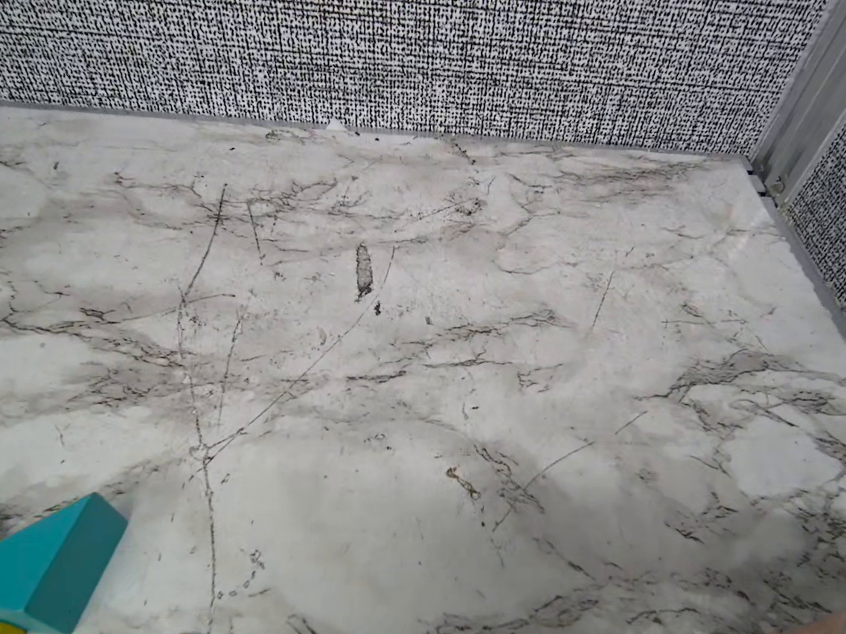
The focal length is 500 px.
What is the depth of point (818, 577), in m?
0.214
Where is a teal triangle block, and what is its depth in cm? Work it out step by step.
Location: (27, 582)
Edge pixels: (5, 538), (54, 633)
Span in pixels = √((54 - 5)² + (633 - 538)²) = 107 px
True span ≈ 3.5 cm
Distance from the camera = focal length × true span / span in pixels = 500 × 3.5 / 107 = 16.4 cm
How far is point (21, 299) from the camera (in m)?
0.271
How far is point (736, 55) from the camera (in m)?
0.333
